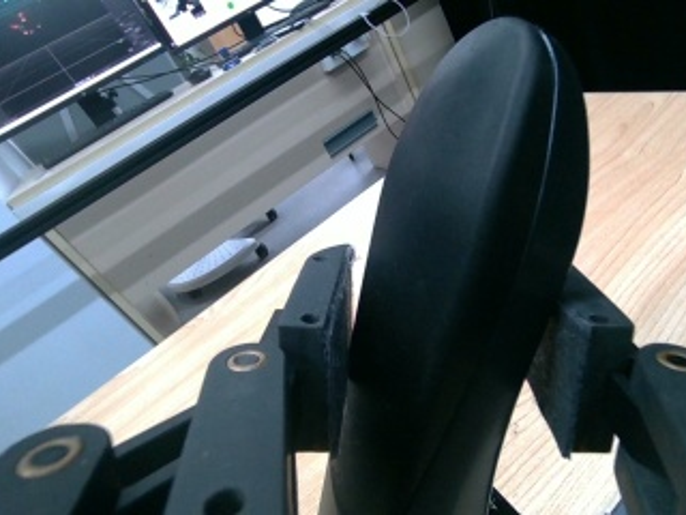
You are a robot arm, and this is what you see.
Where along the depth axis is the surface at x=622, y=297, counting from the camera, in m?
approximately 0.29 m
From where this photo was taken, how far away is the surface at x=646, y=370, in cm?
approximately 6 cm
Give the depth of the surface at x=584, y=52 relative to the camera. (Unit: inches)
approximately 52 in
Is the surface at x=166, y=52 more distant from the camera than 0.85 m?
yes
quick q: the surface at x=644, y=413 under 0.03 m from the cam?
no
